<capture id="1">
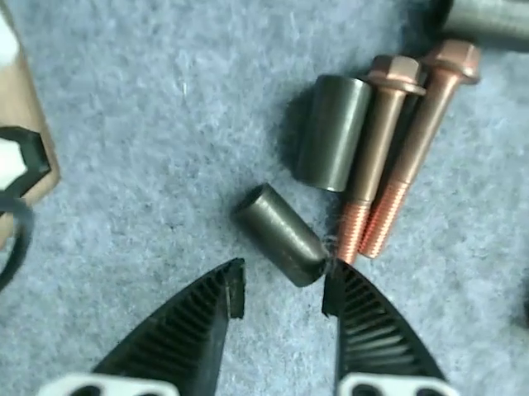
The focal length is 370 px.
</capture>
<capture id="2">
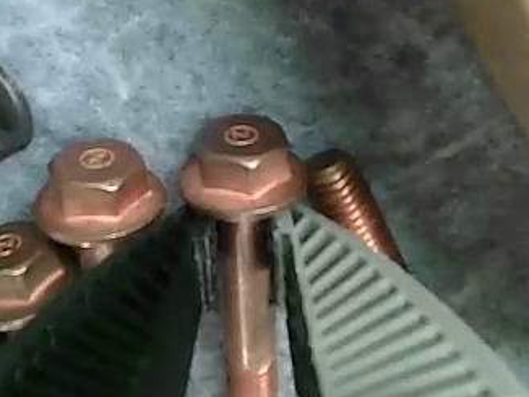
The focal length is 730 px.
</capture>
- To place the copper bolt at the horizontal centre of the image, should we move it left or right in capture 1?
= left
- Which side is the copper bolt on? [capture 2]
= left
